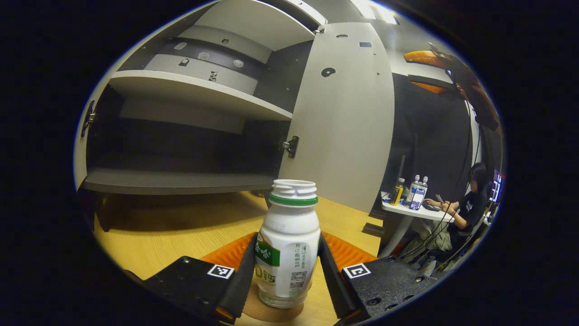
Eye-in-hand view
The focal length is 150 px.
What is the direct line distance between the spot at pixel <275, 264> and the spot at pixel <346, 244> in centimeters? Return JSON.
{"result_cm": 6.2}
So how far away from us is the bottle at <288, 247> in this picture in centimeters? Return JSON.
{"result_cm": 8.7}
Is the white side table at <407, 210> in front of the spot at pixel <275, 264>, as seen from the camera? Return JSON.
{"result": false}
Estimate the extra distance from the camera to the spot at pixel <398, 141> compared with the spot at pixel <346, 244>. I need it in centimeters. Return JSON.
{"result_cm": 92.2}
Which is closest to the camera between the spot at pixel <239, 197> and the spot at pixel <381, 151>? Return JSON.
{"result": "spot at pixel <381, 151>"}
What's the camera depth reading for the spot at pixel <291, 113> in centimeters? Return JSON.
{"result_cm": 37.4}
